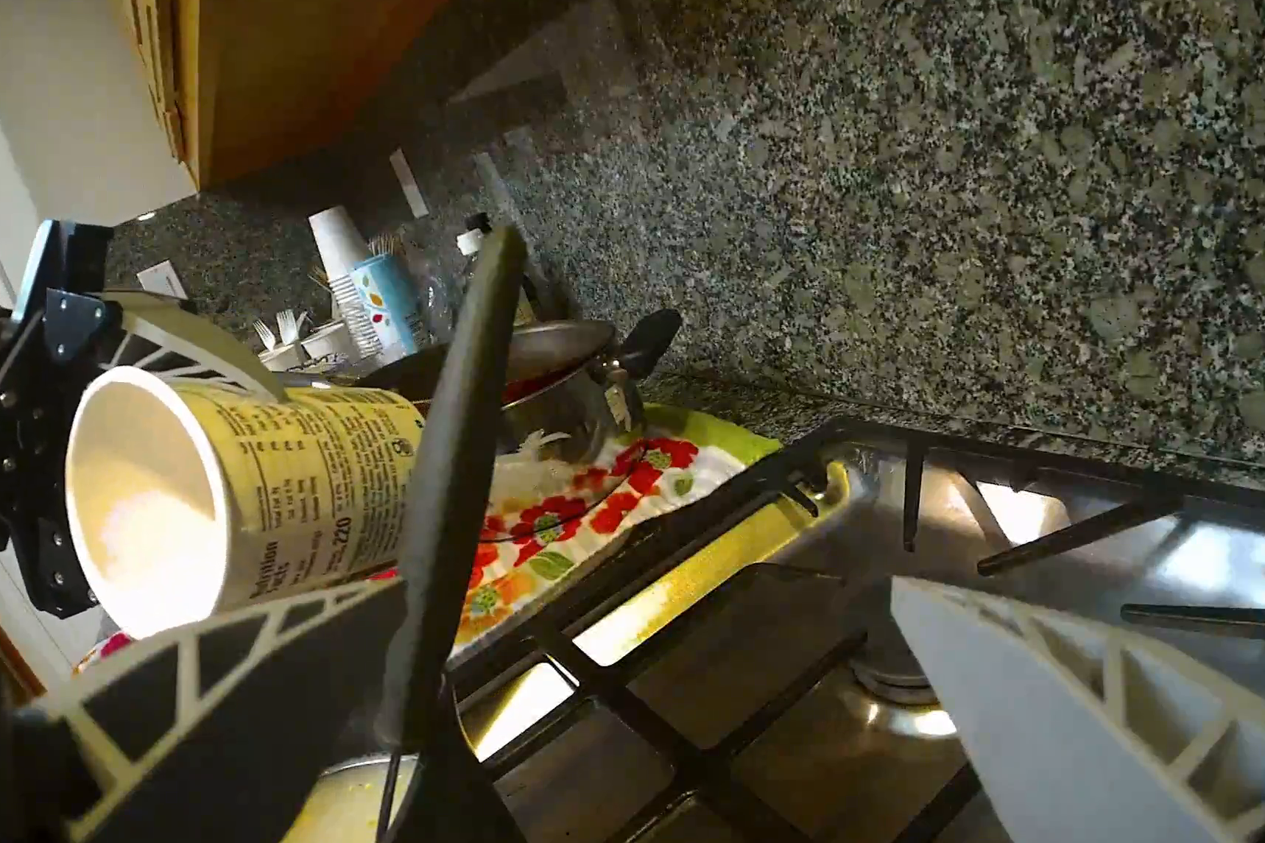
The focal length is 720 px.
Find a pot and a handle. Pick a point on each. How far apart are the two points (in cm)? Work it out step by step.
Pot: pixel (572, 415), depth ~ 51.9 cm
Handle: pixel (448, 496), depth ~ 15.3 cm
Gap in the image plane ~ 1.4 cm
Depth gap = 51.9 - 15.3 = 36.6 cm
Total distance = sqrt(gap in the image plane**2 + depth gap**2) = sqrt(1.4**2 + 36.6**2) = 36.6 cm
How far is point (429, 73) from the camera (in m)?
0.916
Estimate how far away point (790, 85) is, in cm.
45.7
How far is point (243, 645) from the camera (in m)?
0.078
